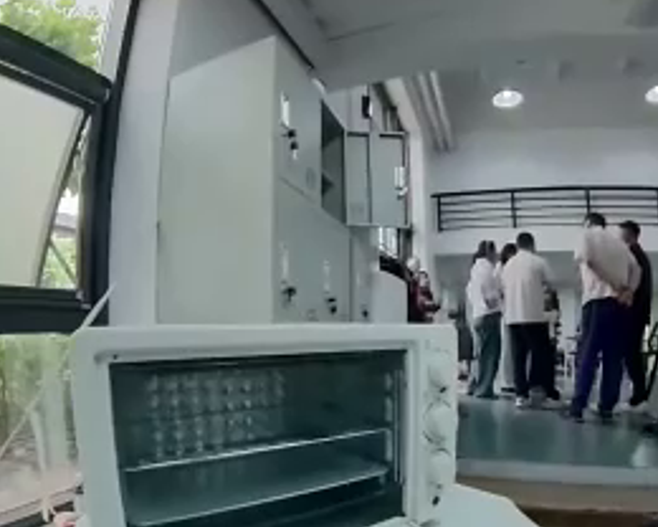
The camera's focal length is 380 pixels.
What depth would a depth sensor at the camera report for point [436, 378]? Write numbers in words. forty-three centimetres
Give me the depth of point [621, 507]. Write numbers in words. one hundred twenty-four centimetres
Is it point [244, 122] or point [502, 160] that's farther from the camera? point [502, 160]
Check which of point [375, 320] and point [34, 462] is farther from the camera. point [375, 320]
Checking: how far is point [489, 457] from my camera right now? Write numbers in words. one hundred eighty-six centimetres
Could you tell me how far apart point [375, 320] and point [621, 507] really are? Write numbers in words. one hundred forty-six centimetres
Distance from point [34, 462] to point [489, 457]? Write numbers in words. two hundred seventeen centimetres
